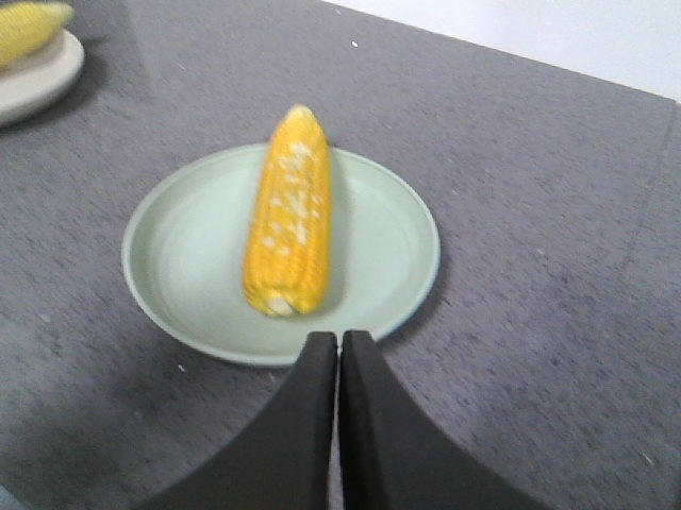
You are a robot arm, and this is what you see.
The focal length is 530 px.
### Where is the corn cob located with respect to the camera? Answer as x, y, z in centimeters, with axes x right, y down, z forward.
(-2.8, 0.0, 29.3)

